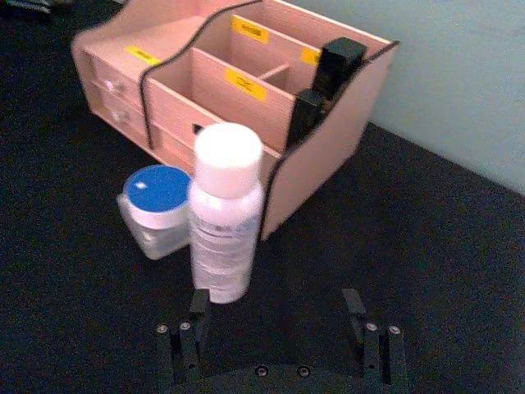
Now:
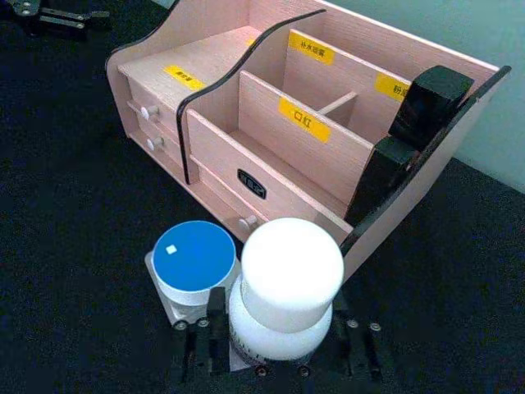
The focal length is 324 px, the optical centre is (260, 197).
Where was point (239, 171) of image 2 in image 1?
[194, 125]
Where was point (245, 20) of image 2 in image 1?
[195, 11]
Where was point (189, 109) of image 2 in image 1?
[149, 78]
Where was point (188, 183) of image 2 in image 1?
[151, 148]
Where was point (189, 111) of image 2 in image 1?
[149, 79]
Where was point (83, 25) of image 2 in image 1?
[48, 10]
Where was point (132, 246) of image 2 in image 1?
[104, 198]
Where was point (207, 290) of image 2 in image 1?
[172, 211]
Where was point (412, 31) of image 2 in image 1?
[335, 20]
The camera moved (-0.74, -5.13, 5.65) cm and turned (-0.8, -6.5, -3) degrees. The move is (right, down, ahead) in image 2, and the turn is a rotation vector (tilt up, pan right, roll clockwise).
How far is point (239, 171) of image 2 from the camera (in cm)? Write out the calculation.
In image 1: (194, 125)
Lens distortion: small
Corrected for the turn = (194, 125) rotated by (0.8, 6.5, 3) degrees = (235, 119)
Shift in y = 119 − 171 = -52 px
Pixels from centre = 119 − 197 = -78 px
Depth = (focal length × move down − pixels from centre × move ahead) ÷ shift = (324 × (-5.13) − (-78) × 5.65) ÷ (-52) = (-1662.12 − (-440.7)) ÷ (-52) = -1221.42 ÷ (-52) = 23.5 cm
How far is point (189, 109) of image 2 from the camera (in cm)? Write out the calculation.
In image 1: (149, 78)
Lens distortion: small
Corrected for the turn = (149, 78) rotated by (0.8, 6.5, 3) degrees = (194, 72)
Shift in y = 72 − 109 = -37 px
Pixels from centre = 72 − 197 = -125 px
Depth = (focal length × move down − pixels from centre × move ahead) ÷ shift = (324 × (-5.13) − (-125) × 5.65) ÷ (-37) = (-1662.12 − (-706.25)) ÷ (-37) = -955.87 ÷ (-37) = 25.8 cm
